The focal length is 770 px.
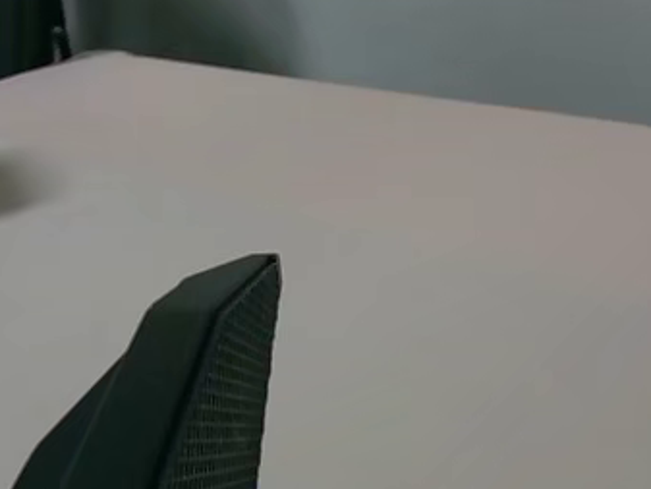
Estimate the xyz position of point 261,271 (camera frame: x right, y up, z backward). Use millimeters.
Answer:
(-8, -3, -93)

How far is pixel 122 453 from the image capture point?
65mm

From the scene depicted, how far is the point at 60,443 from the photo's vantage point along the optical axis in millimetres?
67

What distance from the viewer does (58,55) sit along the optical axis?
864 mm

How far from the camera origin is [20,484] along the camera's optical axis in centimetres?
6.5

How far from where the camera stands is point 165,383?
0.070 metres

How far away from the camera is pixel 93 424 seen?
2.66 inches

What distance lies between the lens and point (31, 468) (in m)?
0.066

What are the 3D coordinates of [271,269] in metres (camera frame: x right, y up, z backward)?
(-0.007, -0.003, -0.096)

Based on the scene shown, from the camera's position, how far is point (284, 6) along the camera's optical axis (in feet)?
2.950

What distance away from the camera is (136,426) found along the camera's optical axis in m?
0.067
